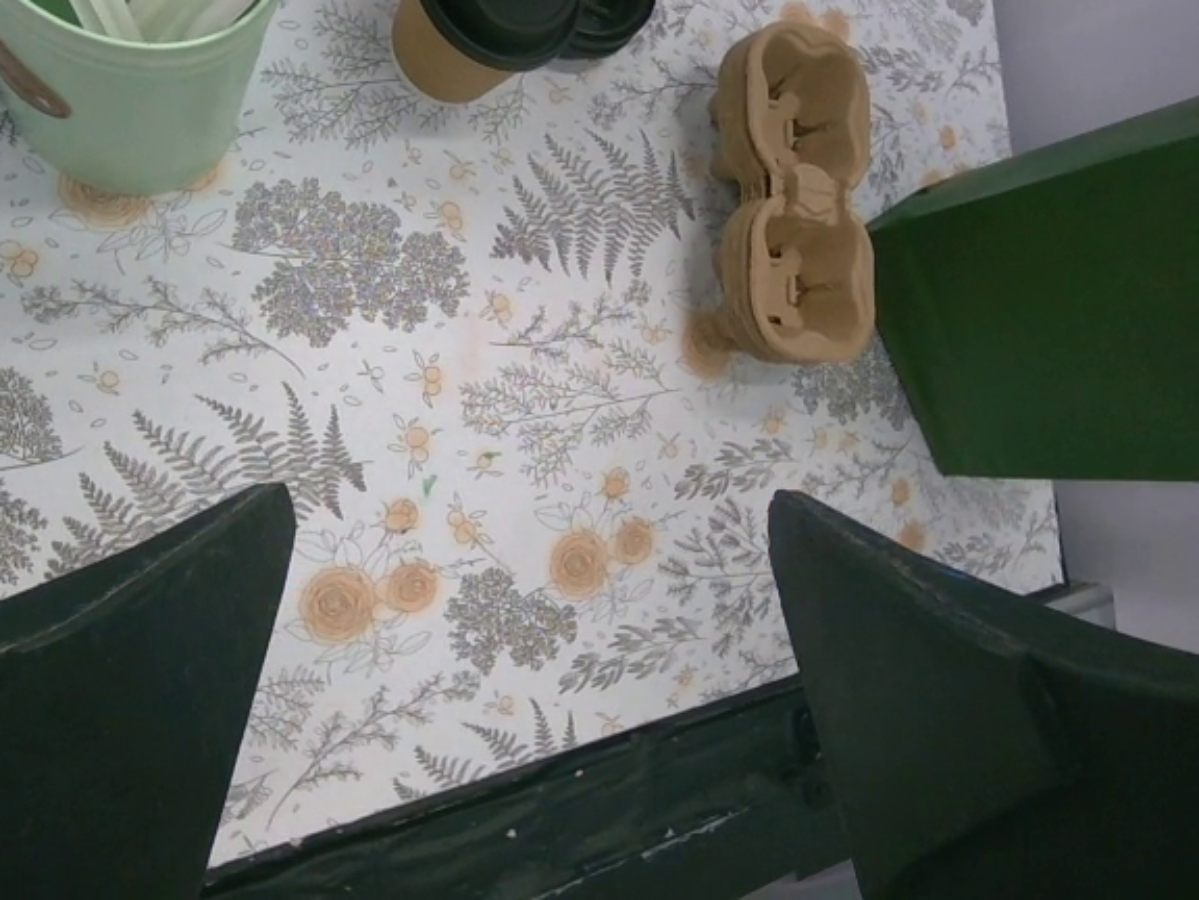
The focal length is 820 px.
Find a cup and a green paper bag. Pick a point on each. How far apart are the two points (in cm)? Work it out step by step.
Cup: at (128, 117), depth ≈ 31.4 cm
Green paper bag: at (1048, 280), depth ≈ 50.6 cm
Difference across the image ≈ 48.0 cm
Depth difference = 50.6 - 31.4 = 19.2 cm
Distance = √(difference across the image² + depth difference²) = √(48.0² + 19.2²) = 51.7 cm
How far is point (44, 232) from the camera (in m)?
0.381
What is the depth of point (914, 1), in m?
0.676
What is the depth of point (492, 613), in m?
0.471
